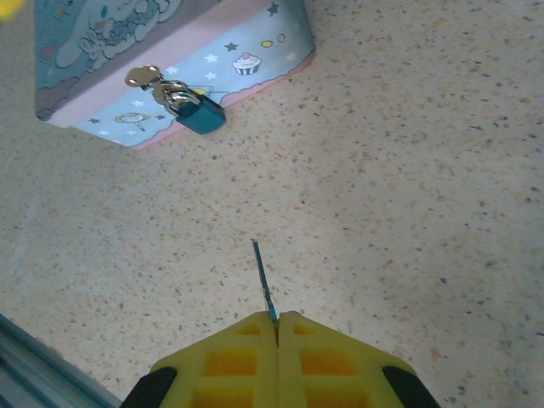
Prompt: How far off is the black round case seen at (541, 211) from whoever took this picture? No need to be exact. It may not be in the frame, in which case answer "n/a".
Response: n/a

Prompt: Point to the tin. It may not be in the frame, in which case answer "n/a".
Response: (94, 43)

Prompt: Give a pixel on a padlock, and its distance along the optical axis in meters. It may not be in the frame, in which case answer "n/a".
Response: (194, 110), 0.21 metres

